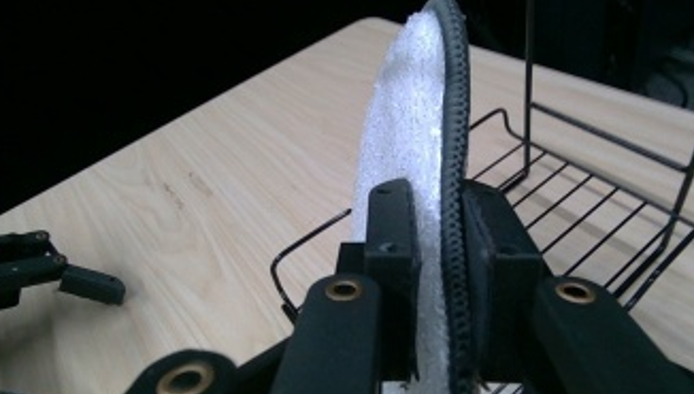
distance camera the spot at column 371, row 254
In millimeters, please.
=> About 75 millimeters.
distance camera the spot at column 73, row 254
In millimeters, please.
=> About 410 millimeters.
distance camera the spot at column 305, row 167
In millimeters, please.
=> About 411 millimeters.
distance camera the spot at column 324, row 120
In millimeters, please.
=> About 459 millimeters.
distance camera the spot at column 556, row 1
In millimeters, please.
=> About 1200 millimeters.
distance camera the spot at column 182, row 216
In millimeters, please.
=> About 408 millimeters.
